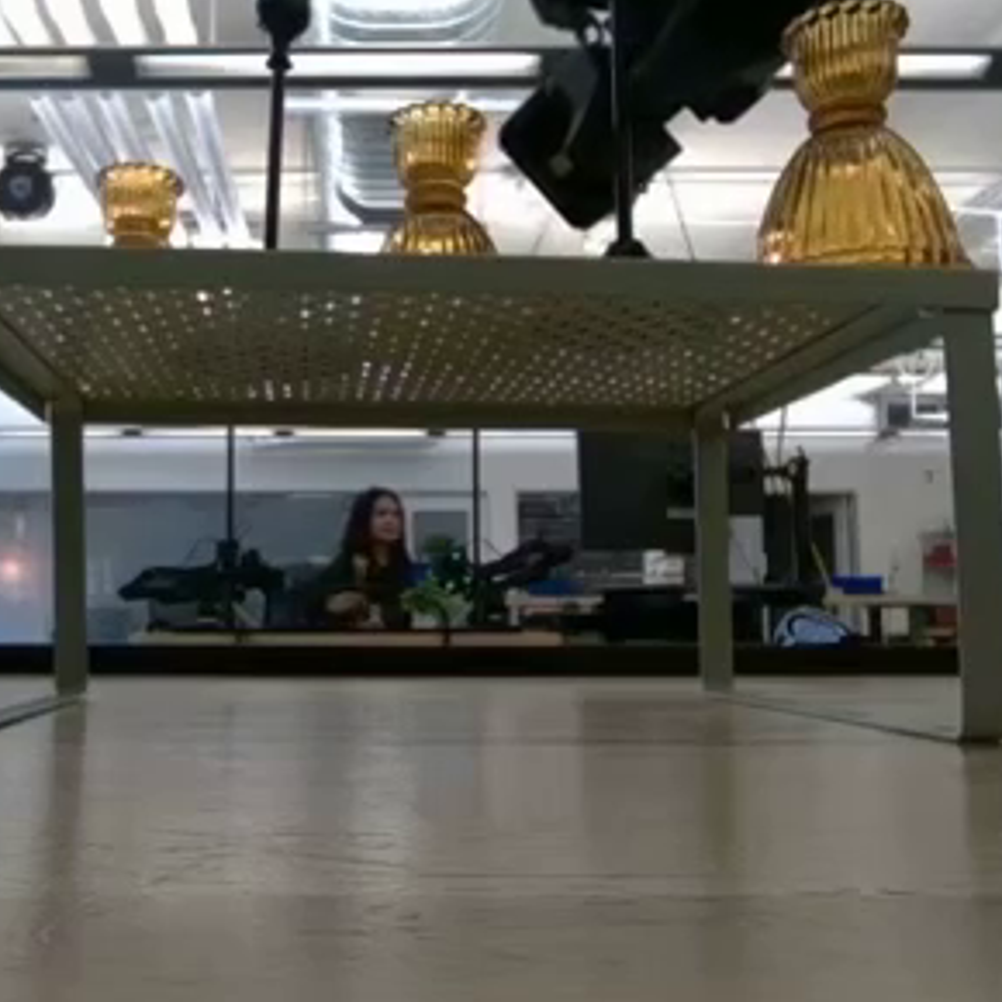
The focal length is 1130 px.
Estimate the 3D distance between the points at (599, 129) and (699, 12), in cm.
5.2
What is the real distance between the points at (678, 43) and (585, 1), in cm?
17.4
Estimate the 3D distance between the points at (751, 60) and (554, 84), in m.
0.093
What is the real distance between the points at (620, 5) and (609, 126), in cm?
7.8
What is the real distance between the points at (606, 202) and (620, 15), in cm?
7.6
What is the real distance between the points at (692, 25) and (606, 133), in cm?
4.8
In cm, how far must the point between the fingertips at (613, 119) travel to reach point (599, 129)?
2.6
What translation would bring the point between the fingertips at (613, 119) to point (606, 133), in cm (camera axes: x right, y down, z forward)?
0.3, -0.4, 2.7
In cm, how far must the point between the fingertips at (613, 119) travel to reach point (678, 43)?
3.2
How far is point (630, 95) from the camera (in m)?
0.457
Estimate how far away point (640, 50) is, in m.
0.463
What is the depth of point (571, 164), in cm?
50.3
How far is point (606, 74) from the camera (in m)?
0.452
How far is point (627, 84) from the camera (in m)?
0.464
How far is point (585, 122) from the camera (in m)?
0.418
